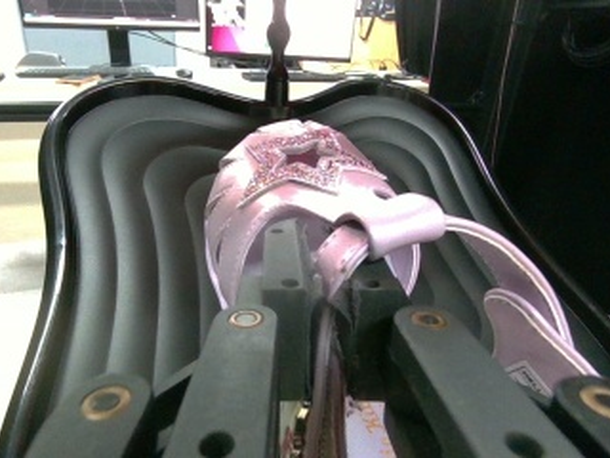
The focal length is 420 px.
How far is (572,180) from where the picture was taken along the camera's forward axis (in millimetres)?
1310

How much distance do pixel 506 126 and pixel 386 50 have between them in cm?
213.2

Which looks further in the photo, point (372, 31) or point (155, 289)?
point (372, 31)

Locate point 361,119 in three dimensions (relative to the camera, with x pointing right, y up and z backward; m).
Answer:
(0.040, 0.079, -0.300)

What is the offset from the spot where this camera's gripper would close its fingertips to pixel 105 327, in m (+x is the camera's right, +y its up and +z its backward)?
(-0.087, -0.035, -0.058)

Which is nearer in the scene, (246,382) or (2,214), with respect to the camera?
(246,382)

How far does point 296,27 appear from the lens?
1.57 metres

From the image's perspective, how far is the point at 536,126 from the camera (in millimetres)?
1423

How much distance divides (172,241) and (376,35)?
3.56 m

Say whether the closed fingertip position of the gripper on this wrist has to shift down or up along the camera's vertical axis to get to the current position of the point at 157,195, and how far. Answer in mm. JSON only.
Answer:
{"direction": "up", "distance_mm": 26}

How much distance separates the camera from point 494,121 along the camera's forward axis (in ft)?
4.71

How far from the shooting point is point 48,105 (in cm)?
89.3

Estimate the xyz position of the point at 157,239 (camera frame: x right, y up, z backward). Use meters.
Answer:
(-0.076, -0.005, -0.207)

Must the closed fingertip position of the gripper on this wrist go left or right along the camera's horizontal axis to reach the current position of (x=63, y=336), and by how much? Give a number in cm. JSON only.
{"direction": "left", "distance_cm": 10.1}

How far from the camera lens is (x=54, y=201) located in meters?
0.20

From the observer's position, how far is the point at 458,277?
0.23 m

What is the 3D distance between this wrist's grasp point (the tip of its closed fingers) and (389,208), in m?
0.03

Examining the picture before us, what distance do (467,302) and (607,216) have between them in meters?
1.25

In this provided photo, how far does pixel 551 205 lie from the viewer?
4.557ft

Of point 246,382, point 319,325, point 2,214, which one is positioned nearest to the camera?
point 246,382

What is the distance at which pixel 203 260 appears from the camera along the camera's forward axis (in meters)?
0.20

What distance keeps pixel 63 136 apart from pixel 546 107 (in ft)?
4.95

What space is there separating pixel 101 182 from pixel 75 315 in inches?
3.20

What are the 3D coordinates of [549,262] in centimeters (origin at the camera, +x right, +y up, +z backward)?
(13.3, -1.8, -23.4)

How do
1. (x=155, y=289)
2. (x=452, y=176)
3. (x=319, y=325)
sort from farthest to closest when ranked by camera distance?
(x=452, y=176) > (x=155, y=289) > (x=319, y=325)

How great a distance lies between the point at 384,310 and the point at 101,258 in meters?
0.16

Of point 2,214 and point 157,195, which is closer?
point 157,195
